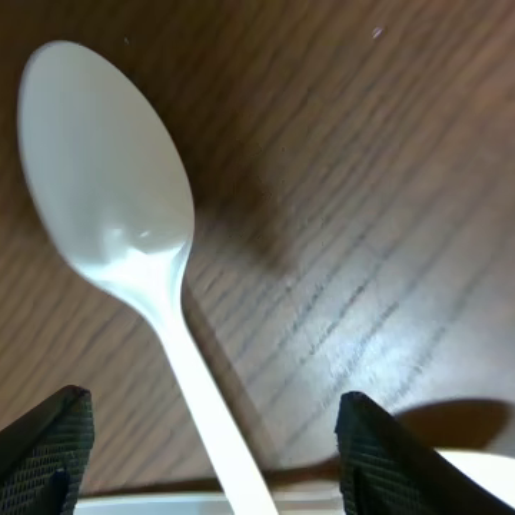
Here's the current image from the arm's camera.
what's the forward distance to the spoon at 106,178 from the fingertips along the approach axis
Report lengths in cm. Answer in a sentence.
Counting only the direction the gripper points, the spoon at 106,178 is ahead of the jaw tips by 4 cm.
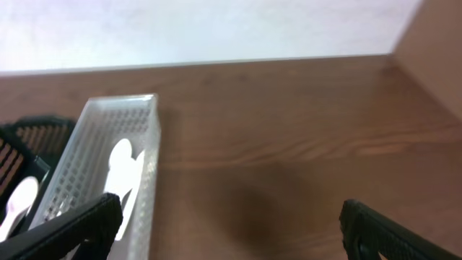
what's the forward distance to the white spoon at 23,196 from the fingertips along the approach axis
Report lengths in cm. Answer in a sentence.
Counting only the direction the gripper points, the white spoon at 23,196 is ahead of the jaw tips by 21 cm.
